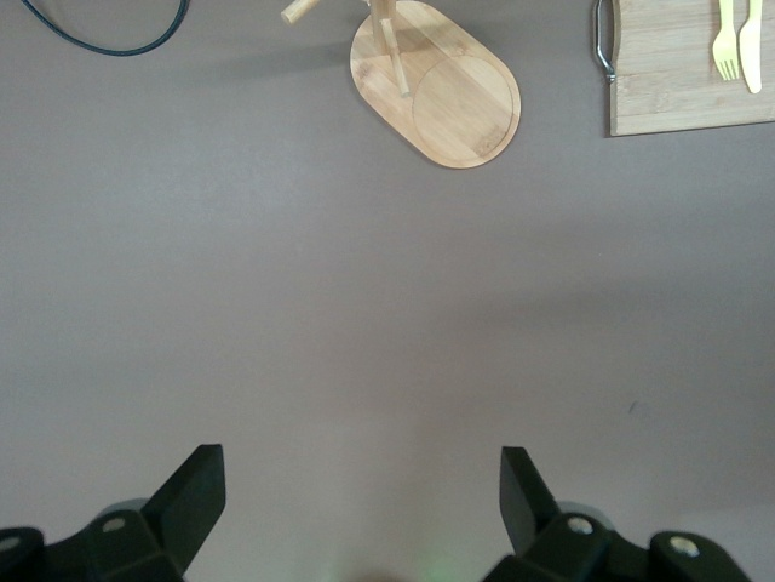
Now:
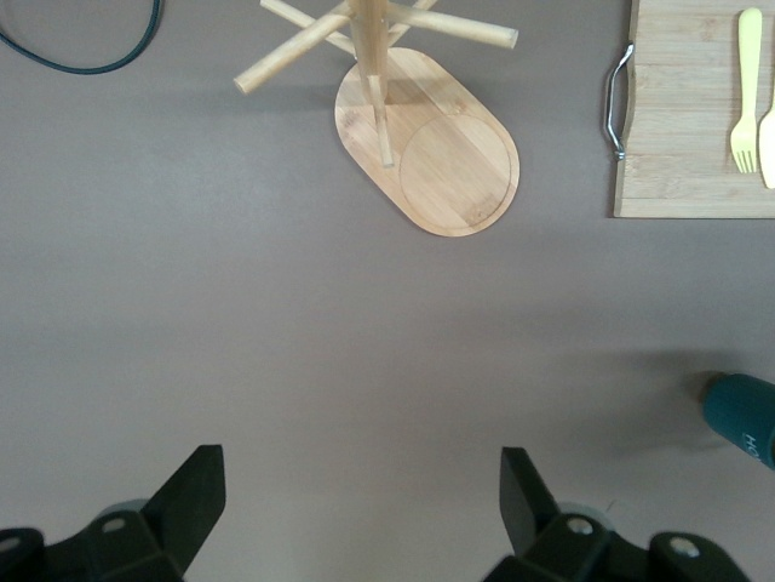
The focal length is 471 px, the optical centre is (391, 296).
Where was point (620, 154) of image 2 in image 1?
[611, 76]
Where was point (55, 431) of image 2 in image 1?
[128, 379]
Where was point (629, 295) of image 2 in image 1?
[631, 207]
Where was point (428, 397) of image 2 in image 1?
[456, 318]
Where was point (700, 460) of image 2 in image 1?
[712, 356]
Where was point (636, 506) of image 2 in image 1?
[656, 405]
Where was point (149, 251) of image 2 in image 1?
[197, 209]
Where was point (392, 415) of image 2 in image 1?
[425, 338]
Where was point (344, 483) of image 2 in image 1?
[387, 405]
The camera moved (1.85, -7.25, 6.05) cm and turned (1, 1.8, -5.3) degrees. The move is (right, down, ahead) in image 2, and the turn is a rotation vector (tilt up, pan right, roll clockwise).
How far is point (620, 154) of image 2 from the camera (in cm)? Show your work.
In image 1: (611, 76)
Lens distortion: small
Corrected for the turn = (611, 76) rotated by (-1, -1.8, 5.3) degrees = (610, 109)
Parallax in y = 109 - 154 = -45 px
Pixels from centre = 109 - 296 = -187 px
Depth = (focal length * move down - pixels from centre * move ahead) / parallax = (471 * (-7.25) - (-187) * 6.05) / (-45) = (-3414.75 - (-1131.35)) / (-45) = -2283.4 / (-45) = 50.7 cm
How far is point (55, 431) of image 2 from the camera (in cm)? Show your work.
In image 1: (128, 379)
Lens distortion: small
Corrected for the turn = (128, 379) rotated by (-1, -1.8, 5.3) degrees = (100, 363)
Parallax in y = 363 - 431 = -68 px
Pixels from centre = 363 - 296 = 67 px
Depth = (focal length * move down - pixels from centre * move ahead) / parallax = (471 * (-7.25) - 67 * 6.05) / (-68) = (-3414.75 - 405.35) / (-68) = -3820.1 / (-68) = 56.2 cm
